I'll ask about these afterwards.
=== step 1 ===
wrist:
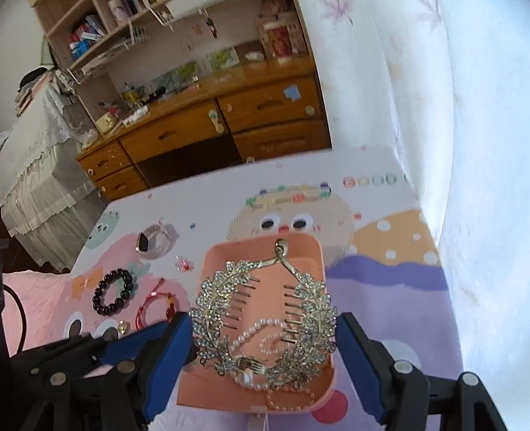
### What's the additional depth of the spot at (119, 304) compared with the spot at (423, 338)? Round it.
13 cm

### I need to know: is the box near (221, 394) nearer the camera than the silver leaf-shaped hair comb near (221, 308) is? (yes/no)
No

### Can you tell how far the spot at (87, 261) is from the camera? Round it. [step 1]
44 cm

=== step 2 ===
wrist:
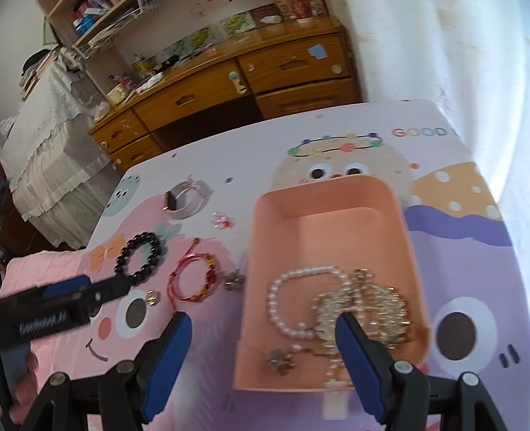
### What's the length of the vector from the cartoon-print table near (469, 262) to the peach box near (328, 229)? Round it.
15 cm

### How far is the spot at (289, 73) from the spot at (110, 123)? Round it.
82 cm

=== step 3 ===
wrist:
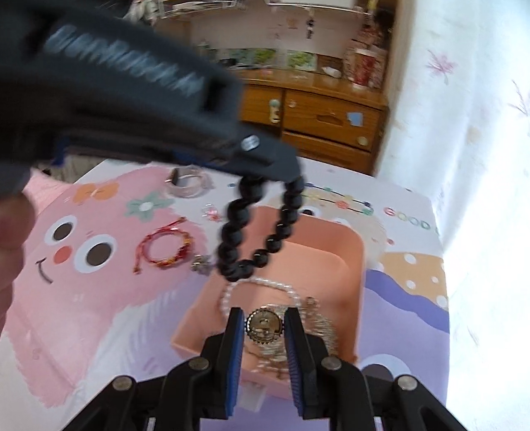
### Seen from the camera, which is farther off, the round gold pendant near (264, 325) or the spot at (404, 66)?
The spot at (404, 66)

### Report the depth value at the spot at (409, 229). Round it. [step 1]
27 cm

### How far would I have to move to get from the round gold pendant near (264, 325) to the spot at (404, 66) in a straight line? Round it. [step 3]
54 cm

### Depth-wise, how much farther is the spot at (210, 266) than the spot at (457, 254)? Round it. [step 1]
10 cm

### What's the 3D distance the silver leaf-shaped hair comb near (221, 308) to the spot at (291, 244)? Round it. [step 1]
17 cm

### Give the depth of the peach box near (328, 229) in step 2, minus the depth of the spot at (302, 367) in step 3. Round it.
18 cm

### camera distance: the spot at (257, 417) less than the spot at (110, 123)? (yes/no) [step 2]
Yes

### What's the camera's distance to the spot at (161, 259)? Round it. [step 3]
28 cm

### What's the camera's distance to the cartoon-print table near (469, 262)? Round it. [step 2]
17 cm

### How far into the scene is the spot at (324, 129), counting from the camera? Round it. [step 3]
84 cm

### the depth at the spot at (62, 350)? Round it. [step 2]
29 cm

